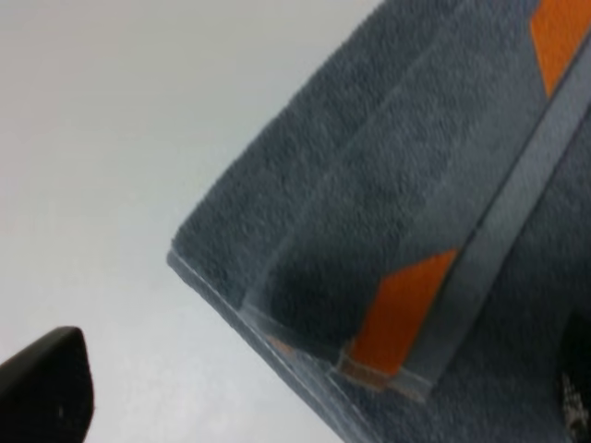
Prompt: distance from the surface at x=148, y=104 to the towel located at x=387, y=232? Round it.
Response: Approximately 13 cm

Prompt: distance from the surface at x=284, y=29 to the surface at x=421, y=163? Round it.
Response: Approximately 9 cm

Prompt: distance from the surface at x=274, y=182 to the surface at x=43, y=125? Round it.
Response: Approximately 12 cm

